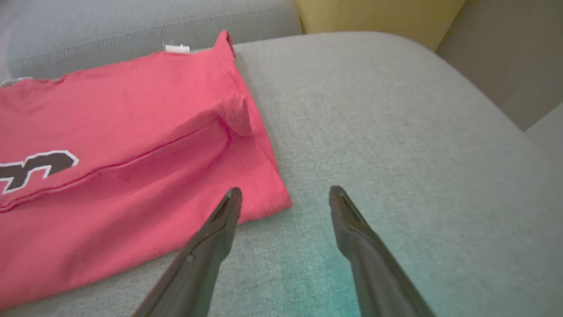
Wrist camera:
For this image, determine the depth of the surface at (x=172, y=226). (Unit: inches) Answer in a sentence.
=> In camera coordinates, the surface at (x=172, y=226) has a depth of 5.0 inches.
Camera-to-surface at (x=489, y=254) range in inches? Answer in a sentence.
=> The image puts the surface at (x=489, y=254) at a depth of 5.4 inches.
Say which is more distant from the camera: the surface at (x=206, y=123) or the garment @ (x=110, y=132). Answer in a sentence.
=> Of the surface at (x=206, y=123) and the garment @ (x=110, y=132), the camera is farther from the garment @ (x=110, y=132).
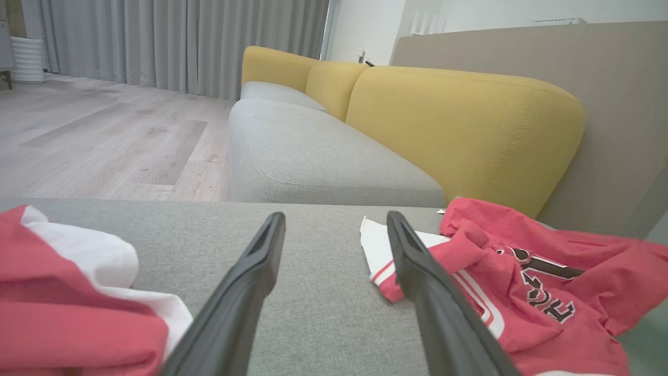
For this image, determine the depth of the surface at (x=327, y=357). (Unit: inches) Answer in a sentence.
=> In camera coordinates, the surface at (x=327, y=357) has a depth of 6.7 inches.
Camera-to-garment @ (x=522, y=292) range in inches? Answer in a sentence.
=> The image puts the garment @ (x=522, y=292) at a depth of 9.1 inches.
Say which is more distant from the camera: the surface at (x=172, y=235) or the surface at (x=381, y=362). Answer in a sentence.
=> Of the surface at (x=172, y=235) and the surface at (x=381, y=362), the camera is farther from the surface at (x=172, y=235).
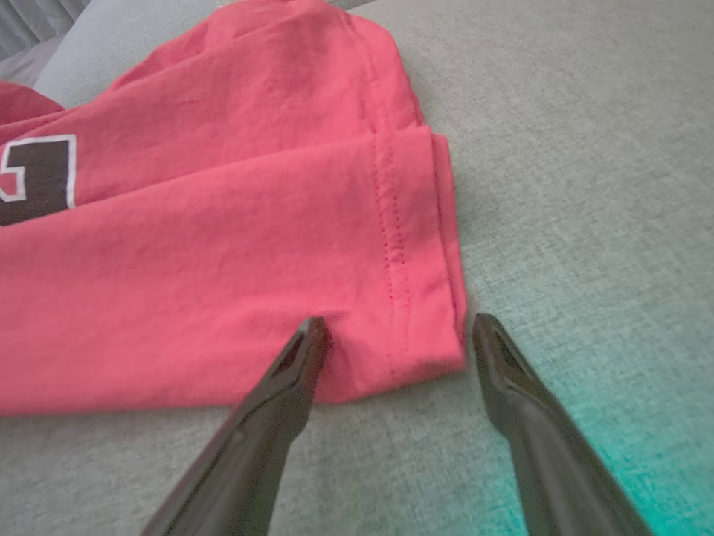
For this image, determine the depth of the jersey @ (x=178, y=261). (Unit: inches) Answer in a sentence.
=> In camera coordinates, the jersey @ (x=178, y=261) has a depth of 4.9 inches.
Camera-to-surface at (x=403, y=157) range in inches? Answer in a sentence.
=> The image puts the surface at (x=403, y=157) at a depth of 4.5 inches.
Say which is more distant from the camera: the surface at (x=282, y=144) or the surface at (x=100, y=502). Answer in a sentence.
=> Of the surface at (x=282, y=144) and the surface at (x=100, y=502), the camera is farther from the surface at (x=282, y=144).
